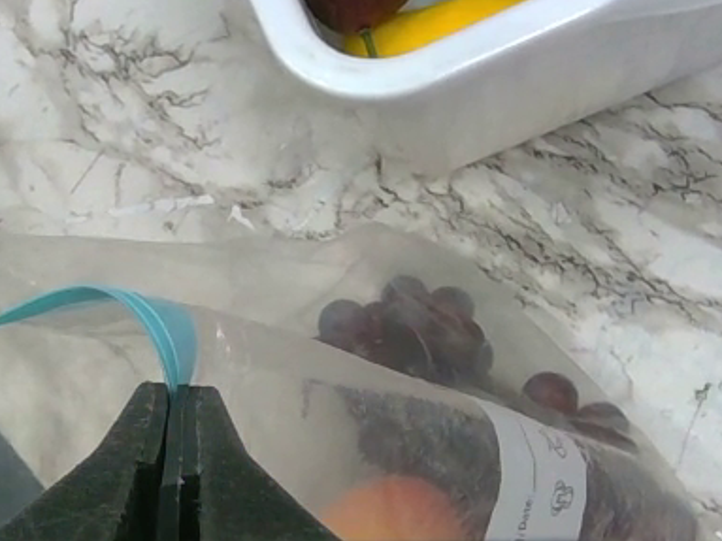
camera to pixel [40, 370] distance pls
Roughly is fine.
43 centimeters
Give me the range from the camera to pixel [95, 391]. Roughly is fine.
42 centimeters
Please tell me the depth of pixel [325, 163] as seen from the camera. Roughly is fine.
43 centimeters
